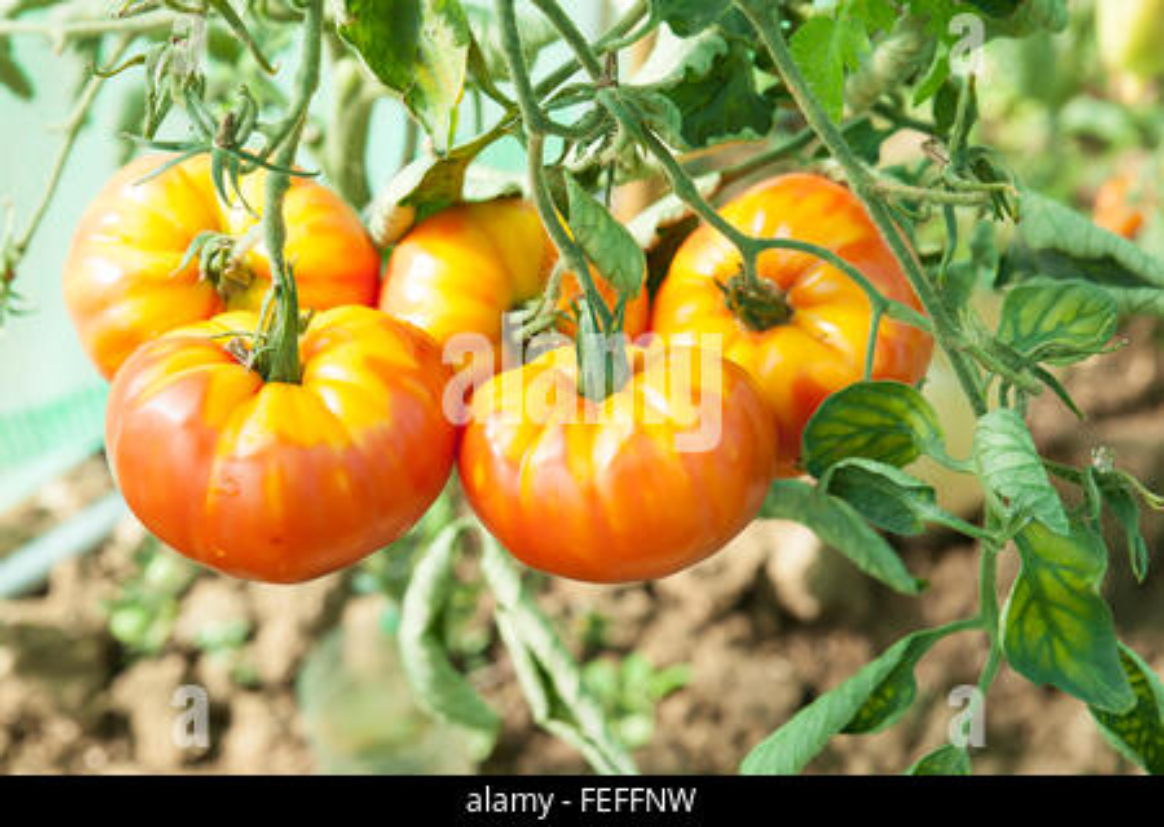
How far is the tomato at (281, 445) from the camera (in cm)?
65.7
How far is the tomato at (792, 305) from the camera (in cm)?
70.2
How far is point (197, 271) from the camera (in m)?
0.700
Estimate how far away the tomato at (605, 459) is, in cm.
66.4
